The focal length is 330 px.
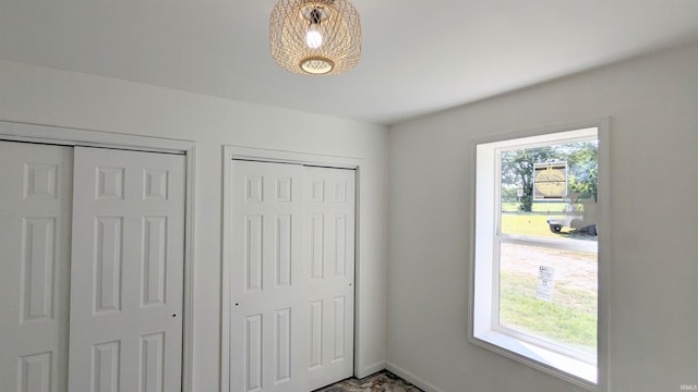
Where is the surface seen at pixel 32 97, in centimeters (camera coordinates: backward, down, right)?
(-186, -55, -178)

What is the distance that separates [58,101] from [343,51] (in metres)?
1.86

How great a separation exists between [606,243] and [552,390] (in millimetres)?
997

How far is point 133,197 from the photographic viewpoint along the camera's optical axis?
216 cm

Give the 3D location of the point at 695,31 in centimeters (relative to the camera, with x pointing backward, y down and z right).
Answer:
(-146, -73, 153)

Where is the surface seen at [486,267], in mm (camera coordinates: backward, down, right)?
(-2627, 567, 1095)

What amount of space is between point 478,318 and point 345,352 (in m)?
1.30

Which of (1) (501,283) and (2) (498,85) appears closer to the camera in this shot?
(2) (498,85)

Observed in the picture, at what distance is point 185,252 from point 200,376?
2.91 ft

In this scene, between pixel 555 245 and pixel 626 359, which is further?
pixel 555 245

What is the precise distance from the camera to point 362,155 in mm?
3195

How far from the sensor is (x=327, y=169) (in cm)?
305

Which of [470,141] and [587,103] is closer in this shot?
[587,103]

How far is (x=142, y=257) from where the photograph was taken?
219 centimetres

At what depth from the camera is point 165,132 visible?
2240mm

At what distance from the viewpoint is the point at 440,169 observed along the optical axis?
2846 mm

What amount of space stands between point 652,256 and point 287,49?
203 cm

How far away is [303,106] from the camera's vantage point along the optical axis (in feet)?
8.70

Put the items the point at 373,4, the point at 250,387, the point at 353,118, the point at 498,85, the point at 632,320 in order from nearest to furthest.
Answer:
the point at 373,4, the point at 632,320, the point at 498,85, the point at 250,387, the point at 353,118

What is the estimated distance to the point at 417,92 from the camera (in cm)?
230

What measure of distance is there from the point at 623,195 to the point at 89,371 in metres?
3.27

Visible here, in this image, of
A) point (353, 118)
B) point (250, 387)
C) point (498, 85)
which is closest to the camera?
point (498, 85)

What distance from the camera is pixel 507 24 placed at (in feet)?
4.64
